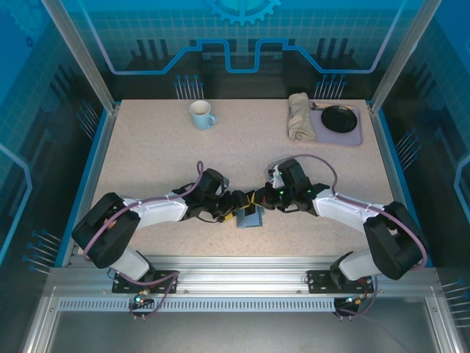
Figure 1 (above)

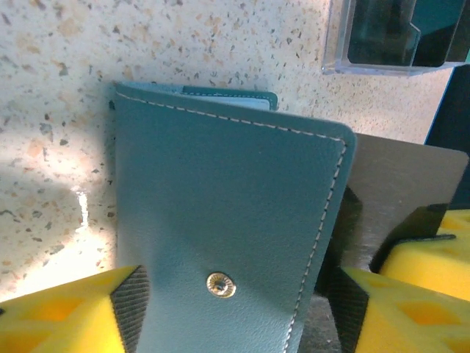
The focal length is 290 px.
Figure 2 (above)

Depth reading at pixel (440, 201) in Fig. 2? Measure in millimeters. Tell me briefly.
About 86 mm from the camera.
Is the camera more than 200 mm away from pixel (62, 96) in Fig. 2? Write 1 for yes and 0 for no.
0
